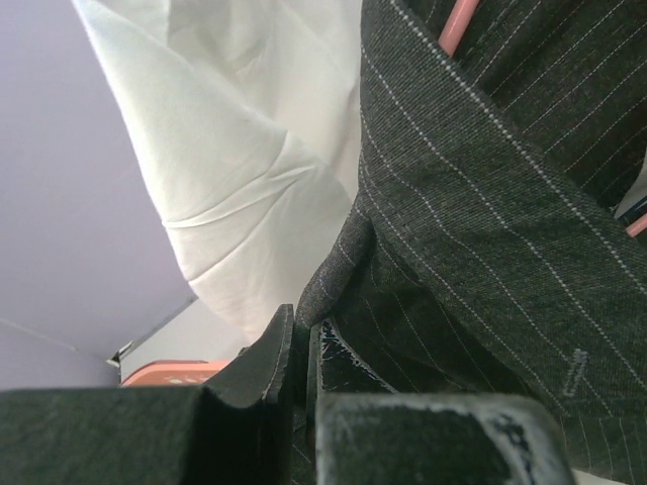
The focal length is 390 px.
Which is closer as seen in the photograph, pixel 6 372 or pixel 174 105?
pixel 174 105

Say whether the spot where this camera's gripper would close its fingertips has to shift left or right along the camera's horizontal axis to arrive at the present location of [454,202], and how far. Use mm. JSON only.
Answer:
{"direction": "right", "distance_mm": 32}

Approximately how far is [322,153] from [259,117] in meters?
0.07

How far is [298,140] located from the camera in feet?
0.77

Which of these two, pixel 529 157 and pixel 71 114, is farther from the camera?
pixel 71 114

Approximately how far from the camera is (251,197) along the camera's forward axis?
8.69 inches

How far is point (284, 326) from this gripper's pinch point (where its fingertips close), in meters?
0.03

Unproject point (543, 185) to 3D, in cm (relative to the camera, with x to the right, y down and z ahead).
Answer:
(3.5, -1.0, 6.4)

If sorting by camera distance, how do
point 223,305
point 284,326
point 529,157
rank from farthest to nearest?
point 223,305
point 284,326
point 529,157

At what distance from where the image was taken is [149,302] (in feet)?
2.40

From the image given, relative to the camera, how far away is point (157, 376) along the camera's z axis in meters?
0.41

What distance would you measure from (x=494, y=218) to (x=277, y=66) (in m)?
0.23

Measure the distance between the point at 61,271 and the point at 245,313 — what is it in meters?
0.51

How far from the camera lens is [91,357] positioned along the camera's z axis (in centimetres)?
73.7

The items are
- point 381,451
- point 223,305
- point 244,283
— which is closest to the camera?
point 381,451

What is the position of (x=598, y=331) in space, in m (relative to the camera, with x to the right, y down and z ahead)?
(0.048, 0.015, 0.069)

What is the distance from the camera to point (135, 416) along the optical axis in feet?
0.10

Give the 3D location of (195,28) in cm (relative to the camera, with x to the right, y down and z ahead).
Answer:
(-6.5, -10.7, 19.1)

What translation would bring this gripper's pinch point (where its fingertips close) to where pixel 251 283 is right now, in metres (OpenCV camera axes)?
(-0.042, -0.001, 0.106)

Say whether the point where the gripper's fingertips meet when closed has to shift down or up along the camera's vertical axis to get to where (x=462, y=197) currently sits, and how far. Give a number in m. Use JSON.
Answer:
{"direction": "up", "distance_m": 0.034}

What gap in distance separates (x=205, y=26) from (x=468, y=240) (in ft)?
0.63

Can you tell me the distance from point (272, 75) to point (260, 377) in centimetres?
22.5

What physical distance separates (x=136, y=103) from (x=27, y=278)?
593mm

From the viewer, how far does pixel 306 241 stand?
0.26 meters

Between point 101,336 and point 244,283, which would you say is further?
point 101,336

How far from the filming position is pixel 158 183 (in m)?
0.20

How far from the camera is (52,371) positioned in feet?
2.10
